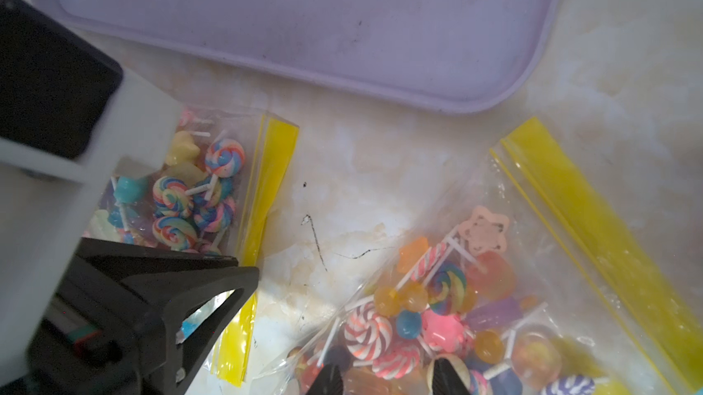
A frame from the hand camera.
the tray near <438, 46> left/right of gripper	Right.
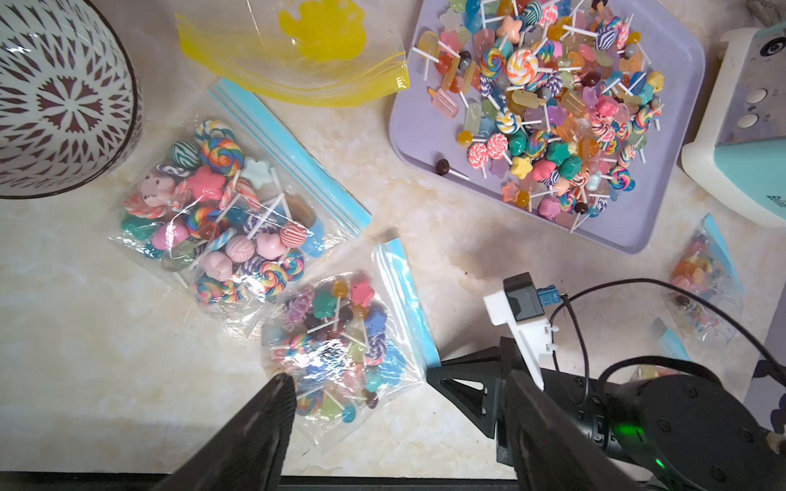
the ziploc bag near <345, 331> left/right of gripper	Left.
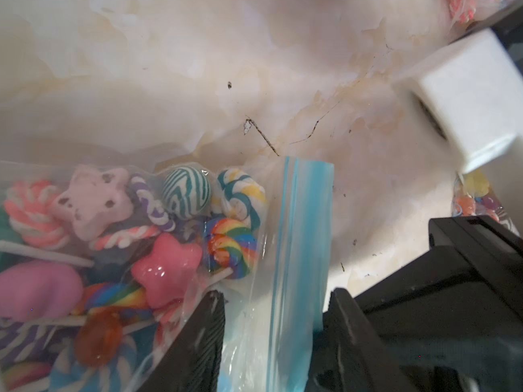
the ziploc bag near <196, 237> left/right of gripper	Left.
